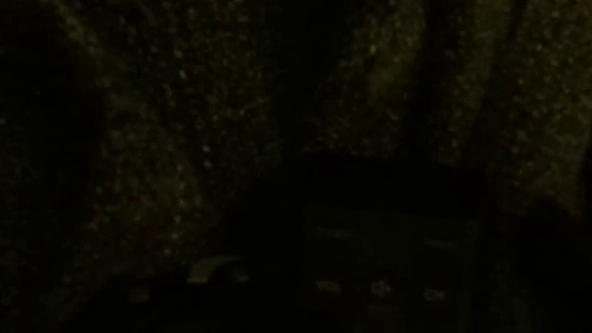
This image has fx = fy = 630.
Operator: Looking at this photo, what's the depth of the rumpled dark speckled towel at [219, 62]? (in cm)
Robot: About 14.9 centimeters from the camera.
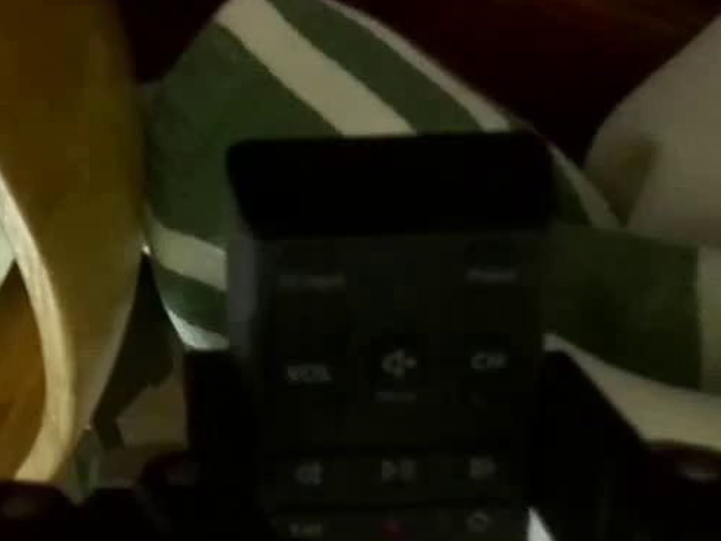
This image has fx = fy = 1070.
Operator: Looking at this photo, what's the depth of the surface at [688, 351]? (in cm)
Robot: About 25.2 centimeters from the camera.
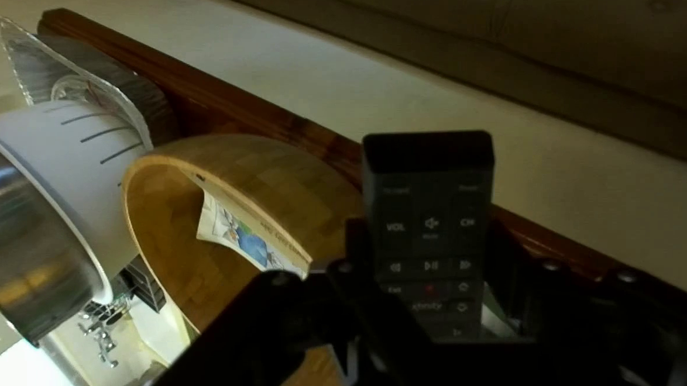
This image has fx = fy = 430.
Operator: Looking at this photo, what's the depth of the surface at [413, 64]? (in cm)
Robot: About 70.1 centimeters from the camera.
